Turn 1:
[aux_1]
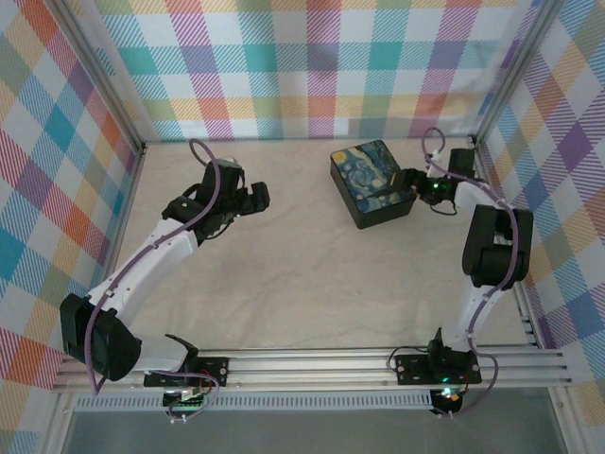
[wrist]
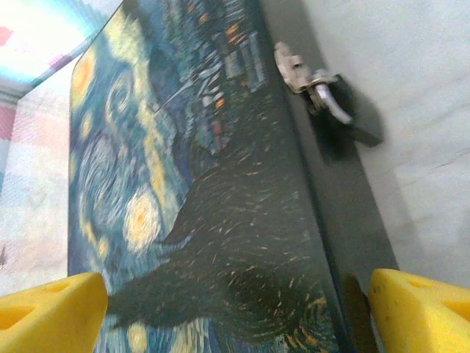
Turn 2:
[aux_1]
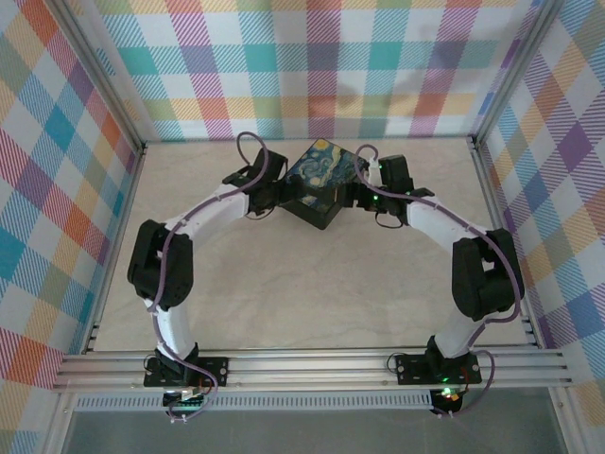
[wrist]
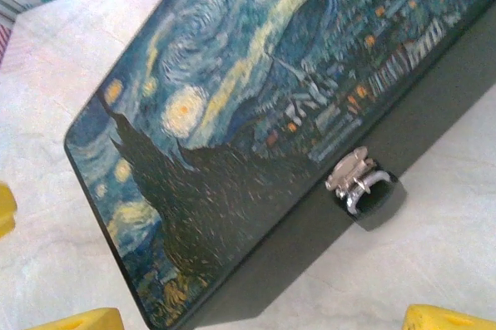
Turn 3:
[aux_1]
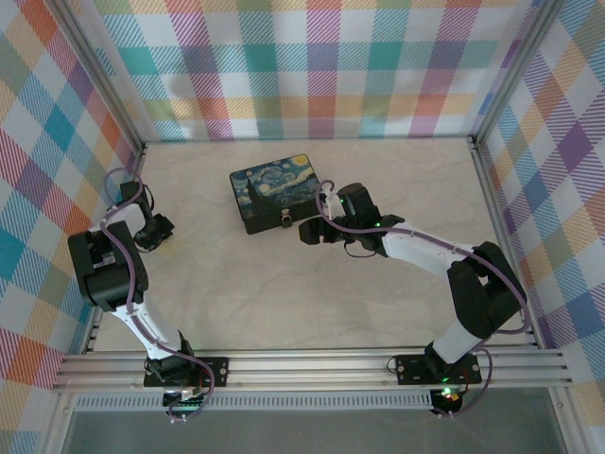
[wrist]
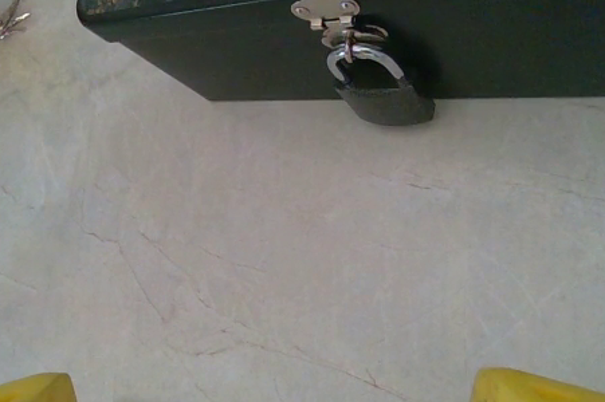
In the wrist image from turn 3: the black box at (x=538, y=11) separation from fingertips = 0.125 m
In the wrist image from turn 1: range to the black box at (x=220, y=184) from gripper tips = 0.037 m
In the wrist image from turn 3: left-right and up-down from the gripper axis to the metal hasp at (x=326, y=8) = 0.017 m right / 0.054 m up
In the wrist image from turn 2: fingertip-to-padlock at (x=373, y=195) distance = 0.083 m
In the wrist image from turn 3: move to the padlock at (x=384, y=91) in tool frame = 0.042 m right / 0.023 m up / 0.123 m forward
